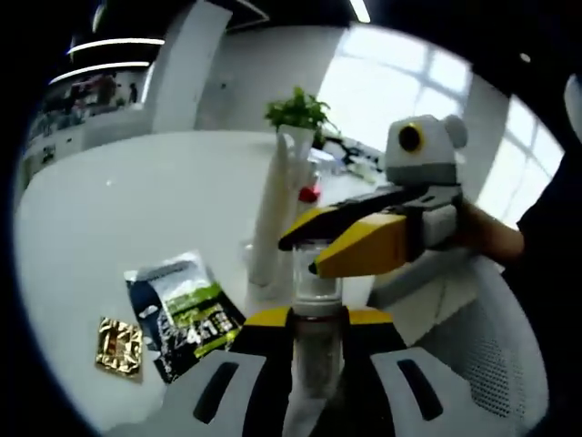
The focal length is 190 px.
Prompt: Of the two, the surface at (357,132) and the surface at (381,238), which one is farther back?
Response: surface at (357,132)

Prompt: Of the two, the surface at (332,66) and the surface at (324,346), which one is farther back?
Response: surface at (332,66)

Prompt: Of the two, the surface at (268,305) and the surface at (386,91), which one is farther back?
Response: surface at (386,91)

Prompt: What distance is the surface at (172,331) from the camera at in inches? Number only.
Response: 5.2

